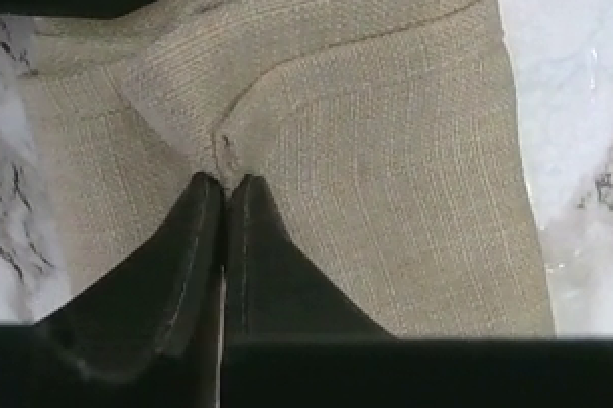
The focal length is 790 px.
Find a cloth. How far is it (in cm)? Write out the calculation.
Position in the image: (315, 55)
Opposite edges: (51, 188), (514, 113)
Span in the image = √((514 − 51)² + (188 − 113)²) = 469 px
Physical span ≈ 10.0 cm
Distance from the camera = focal length × physical span ÷ span in the image = 790 × 10.0 ÷ 469 = 16.8 cm
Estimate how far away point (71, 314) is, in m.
0.08
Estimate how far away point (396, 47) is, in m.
0.16
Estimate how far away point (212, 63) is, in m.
0.15
